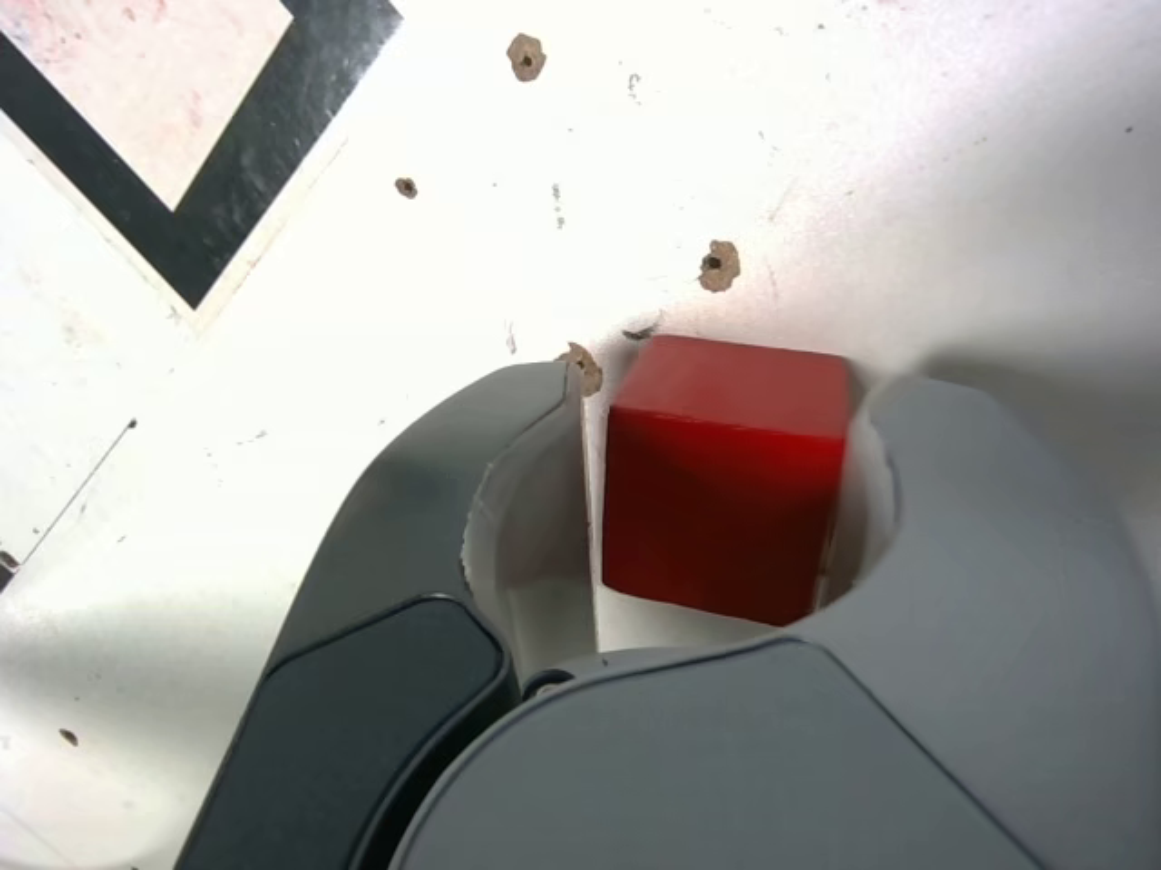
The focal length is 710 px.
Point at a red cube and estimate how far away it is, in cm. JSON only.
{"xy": [726, 473], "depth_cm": 11.6}
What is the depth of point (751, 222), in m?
0.138
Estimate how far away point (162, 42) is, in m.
0.158
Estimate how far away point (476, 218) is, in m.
0.154
